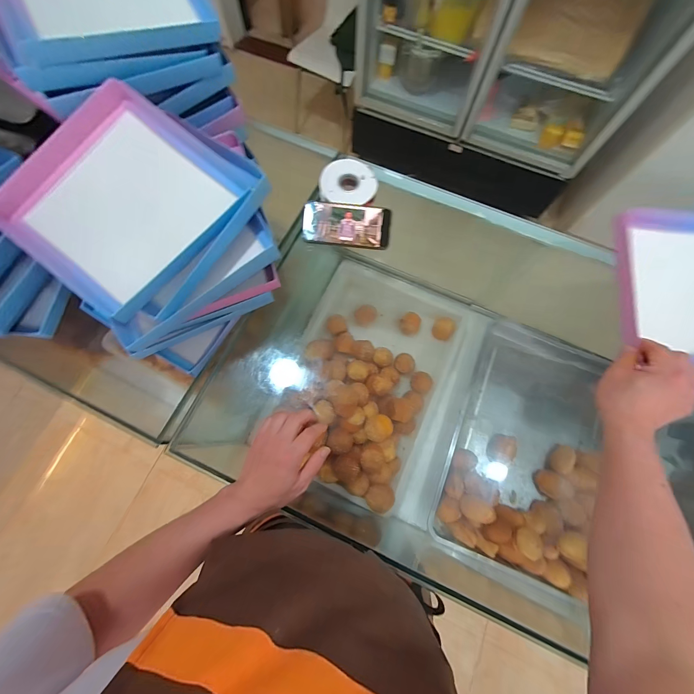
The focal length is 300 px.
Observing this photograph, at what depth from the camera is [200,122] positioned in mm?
438

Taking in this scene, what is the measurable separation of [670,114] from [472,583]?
178.6cm

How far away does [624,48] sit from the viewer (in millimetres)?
1110

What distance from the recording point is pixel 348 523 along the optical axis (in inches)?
25.24

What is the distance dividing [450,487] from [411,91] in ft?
5.819

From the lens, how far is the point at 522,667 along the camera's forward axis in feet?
3.601

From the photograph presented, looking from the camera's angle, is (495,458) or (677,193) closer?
(495,458)

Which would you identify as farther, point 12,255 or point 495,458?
point 495,458

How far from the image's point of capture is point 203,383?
0.489 metres

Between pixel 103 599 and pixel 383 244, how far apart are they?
596 millimetres

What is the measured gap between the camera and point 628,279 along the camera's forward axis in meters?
0.420

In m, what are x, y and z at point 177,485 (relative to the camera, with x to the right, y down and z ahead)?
(-0.742, 0.606, 1.305)

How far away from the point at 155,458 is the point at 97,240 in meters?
1.289

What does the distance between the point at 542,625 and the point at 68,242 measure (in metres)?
1.116

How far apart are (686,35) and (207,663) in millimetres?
1875

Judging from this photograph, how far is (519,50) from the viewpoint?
1.251m

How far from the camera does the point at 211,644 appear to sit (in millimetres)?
204

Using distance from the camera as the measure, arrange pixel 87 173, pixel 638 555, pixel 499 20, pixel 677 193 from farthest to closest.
pixel 677 193 → pixel 499 20 → pixel 87 173 → pixel 638 555

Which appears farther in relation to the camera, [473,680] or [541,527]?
[473,680]

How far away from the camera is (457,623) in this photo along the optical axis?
124.8 centimetres

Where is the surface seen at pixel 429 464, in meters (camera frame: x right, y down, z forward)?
(0.214, 0.304, 0.772)

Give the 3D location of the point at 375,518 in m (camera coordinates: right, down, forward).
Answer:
(0.064, 0.380, 0.661)

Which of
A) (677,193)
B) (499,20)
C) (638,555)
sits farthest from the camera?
(677,193)
